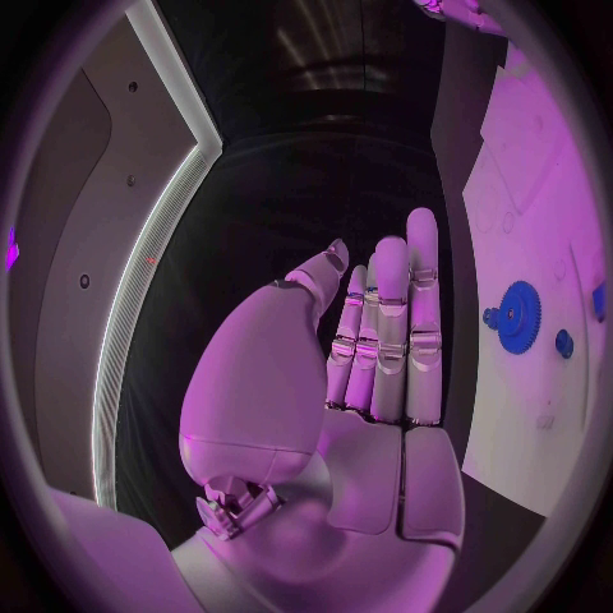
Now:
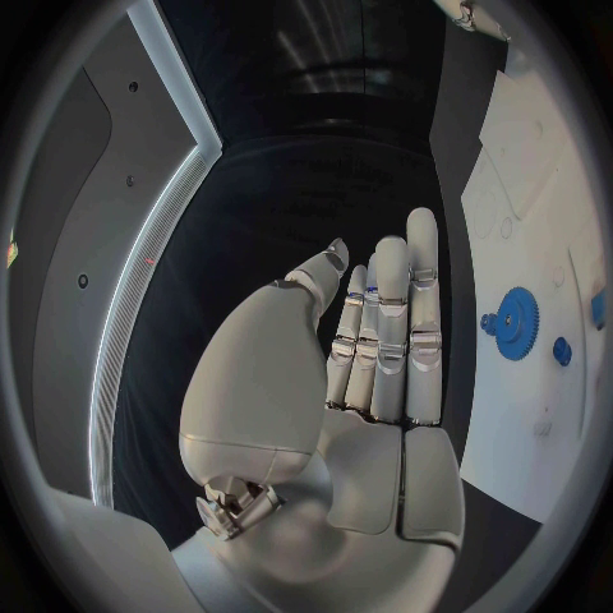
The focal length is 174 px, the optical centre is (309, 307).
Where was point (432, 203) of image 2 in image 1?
[433, 199]
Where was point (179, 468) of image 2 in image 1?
[180, 466]
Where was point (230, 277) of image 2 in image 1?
[231, 276]
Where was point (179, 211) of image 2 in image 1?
[179, 210]
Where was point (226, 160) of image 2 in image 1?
[226, 158]
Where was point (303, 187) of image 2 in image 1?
[303, 184]
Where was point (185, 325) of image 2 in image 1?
[187, 323]
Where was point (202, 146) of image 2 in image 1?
[202, 144]
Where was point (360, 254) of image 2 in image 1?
[360, 254]
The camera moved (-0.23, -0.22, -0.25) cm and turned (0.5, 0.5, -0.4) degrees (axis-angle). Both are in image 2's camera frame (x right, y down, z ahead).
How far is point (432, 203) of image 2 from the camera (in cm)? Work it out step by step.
Match in image 1: (433, 199)
Lens distortion: too large to triangulate
Depth by eye: about 64.3 cm
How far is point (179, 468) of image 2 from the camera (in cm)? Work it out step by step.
Match in image 1: (180, 466)
Lens distortion: too large to triangulate
Depth by eye: about 58.3 cm
